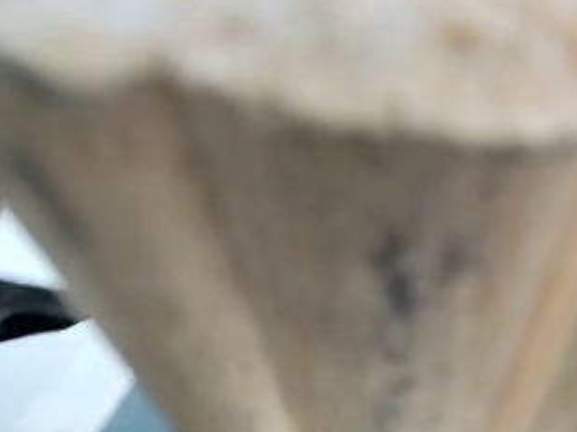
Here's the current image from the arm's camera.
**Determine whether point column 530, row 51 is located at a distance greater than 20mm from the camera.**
Yes

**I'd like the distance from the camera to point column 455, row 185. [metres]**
Measured from the camera, point column 455, row 185 is 0.039m away.

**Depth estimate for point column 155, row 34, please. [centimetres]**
The distance between the lens and point column 155, row 34 is 4.5cm.

